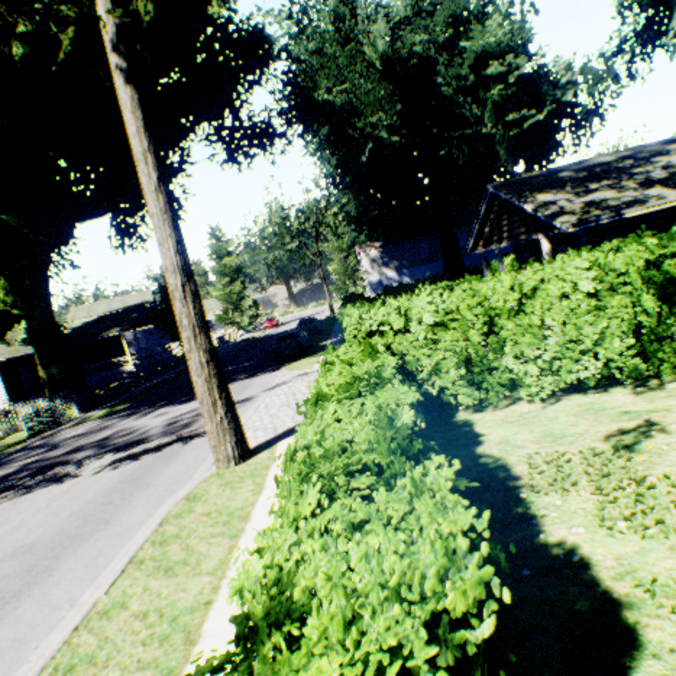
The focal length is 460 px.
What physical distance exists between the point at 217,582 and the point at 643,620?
5.03 m

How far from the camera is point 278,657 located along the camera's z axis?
207 centimetres

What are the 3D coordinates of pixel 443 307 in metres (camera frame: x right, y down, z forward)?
(2.35, -0.65, 10.13)

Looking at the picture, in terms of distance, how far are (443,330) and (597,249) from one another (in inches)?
158

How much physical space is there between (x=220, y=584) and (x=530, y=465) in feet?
16.5

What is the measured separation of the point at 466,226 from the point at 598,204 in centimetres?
4583

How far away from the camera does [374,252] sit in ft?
189

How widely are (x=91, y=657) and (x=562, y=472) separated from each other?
22.0 ft

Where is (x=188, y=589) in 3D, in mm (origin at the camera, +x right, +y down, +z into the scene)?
(-2023, 3458, 6315)

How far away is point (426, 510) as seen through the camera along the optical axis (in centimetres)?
259

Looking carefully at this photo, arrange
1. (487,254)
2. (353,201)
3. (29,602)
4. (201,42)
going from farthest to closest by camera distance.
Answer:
(487,254), (353,201), (201,42), (29,602)

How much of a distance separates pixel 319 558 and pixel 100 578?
264 inches

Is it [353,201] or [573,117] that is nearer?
[573,117]

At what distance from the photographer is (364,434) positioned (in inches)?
179

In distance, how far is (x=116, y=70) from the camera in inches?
421

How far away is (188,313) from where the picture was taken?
10.7m

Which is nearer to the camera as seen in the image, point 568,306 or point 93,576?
point 93,576

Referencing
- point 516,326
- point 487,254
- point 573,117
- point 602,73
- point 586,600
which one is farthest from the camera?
point 487,254

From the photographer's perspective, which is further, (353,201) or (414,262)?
(414,262)

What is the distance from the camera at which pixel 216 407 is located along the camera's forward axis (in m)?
10.8

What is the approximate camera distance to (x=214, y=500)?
363 inches

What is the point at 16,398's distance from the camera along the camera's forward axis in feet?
123

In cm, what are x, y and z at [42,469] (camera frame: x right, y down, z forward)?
(-1009, 456, 1620)
